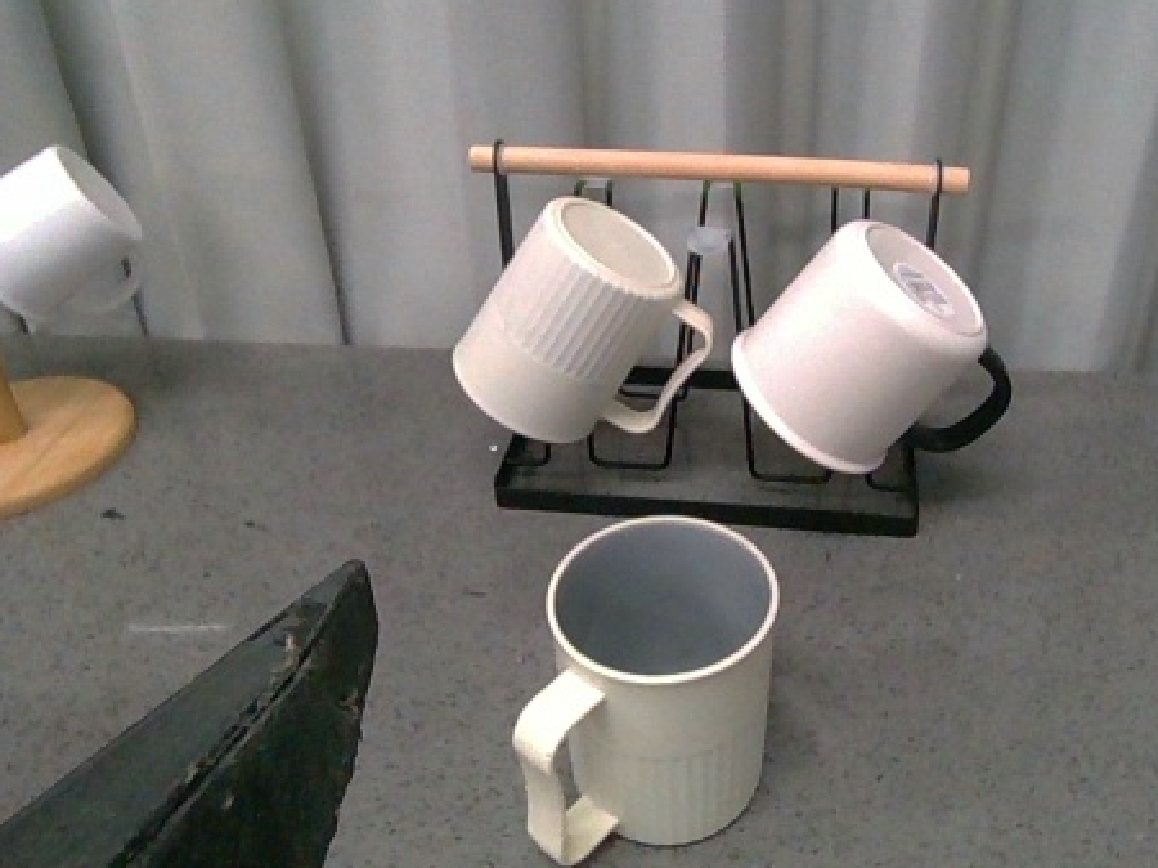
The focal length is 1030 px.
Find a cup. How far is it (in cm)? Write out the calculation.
Pixel: (660, 603)
Edge pixels: (628, 837), (661, 517)
Span in pixels = √((661 − 628)² + (837 − 517)²) = 322 px
Physical span ≈ 11.9 cm
Depth = focal length × physical span ÷ span in pixels = 1030 × 11.9 ÷ 322 = 38.1 cm
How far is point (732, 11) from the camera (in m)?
0.576
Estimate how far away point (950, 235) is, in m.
0.537
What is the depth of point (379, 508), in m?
0.556
